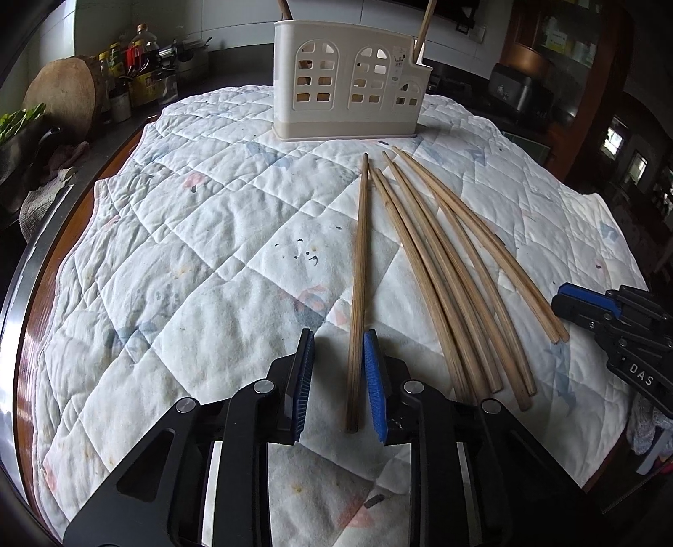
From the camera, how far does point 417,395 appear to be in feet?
0.232

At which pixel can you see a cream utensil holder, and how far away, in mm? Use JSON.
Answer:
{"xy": [349, 88], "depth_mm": 230}

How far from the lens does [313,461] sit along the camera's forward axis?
0.090 m

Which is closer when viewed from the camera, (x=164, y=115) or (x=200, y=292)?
(x=200, y=292)

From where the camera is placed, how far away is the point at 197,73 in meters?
0.594

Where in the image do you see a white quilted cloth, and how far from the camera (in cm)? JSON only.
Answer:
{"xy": [202, 236], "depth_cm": 16.4}

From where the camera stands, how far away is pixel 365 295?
0.480 ft

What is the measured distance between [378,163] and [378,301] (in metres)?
0.163

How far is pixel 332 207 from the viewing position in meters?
0.192

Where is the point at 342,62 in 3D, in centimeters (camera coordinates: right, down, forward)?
(0.3, -21.4, 20.2)

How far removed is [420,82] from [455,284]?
0.868 ft

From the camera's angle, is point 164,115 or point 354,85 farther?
point 164,115

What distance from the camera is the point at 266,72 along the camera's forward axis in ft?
2.370

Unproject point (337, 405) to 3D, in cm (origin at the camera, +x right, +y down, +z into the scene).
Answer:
(-0.1, 6.1, 10.7)

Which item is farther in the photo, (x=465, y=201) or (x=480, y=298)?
(x=465, y=201)

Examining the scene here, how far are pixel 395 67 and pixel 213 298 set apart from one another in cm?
29.4

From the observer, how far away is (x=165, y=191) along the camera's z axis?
0.638 ft

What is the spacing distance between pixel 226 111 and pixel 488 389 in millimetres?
475

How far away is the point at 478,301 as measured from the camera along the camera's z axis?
14.5cm
